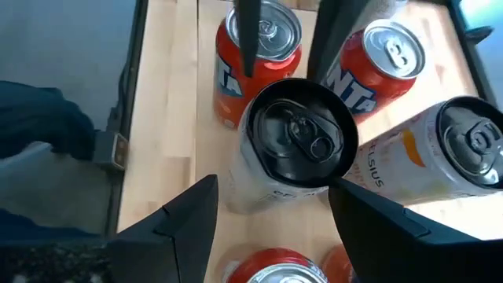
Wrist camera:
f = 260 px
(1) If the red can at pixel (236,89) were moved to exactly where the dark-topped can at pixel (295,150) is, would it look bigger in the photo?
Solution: Yes.
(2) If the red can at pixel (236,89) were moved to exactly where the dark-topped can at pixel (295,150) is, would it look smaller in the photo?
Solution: No.
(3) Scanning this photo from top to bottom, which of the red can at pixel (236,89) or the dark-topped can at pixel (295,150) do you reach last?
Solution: The dark-topped can.
